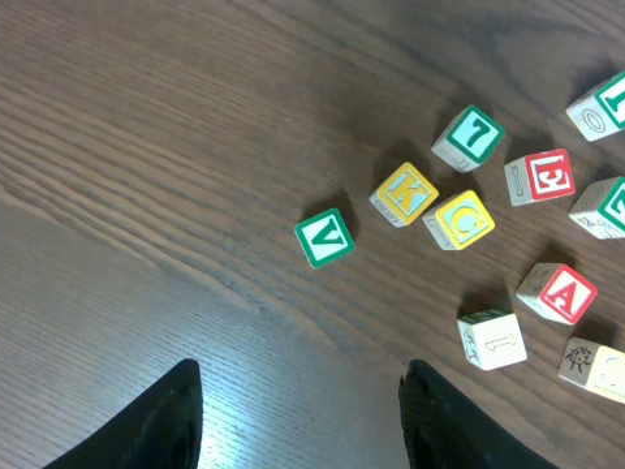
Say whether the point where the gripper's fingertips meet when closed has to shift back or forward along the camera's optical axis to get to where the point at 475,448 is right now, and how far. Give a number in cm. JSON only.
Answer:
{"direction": "back", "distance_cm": 3.6}

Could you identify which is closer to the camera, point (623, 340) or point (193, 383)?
point (193, 383)

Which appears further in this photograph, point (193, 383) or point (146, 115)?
point (146, 115)

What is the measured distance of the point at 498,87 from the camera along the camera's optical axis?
0.311 metres

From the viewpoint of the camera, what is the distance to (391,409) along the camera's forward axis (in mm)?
296

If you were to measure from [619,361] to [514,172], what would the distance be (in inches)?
5.40

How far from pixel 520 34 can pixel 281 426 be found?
331 millimetres

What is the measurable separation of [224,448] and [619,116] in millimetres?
346

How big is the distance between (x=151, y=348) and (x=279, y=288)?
99 mm

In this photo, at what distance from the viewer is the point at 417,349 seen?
29.9cm

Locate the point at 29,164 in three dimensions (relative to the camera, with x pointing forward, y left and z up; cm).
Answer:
(29.5, 20.4, 5.0)

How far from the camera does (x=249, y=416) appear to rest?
0.292 m

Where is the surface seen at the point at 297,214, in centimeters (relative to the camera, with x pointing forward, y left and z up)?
(30.1, 1.1, 1.4)

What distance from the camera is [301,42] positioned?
12.11 inches

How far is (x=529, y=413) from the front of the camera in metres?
0.299

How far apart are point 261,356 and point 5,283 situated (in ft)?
0.618

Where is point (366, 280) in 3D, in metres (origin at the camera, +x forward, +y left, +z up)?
(0.300, -0.038, -0.033)

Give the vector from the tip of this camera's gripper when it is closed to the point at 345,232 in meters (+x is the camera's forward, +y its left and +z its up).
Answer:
(0.175, -0.025, 0.035)

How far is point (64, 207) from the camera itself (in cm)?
29.5

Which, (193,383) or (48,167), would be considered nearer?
(193,383)

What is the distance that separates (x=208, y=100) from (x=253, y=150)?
0.159 feet

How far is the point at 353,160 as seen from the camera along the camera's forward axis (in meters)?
0.304

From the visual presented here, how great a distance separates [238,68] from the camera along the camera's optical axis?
1.000ft

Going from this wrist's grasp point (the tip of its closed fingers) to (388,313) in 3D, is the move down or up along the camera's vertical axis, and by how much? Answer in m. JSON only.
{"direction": "down", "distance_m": 0.022}

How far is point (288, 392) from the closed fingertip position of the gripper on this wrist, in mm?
213
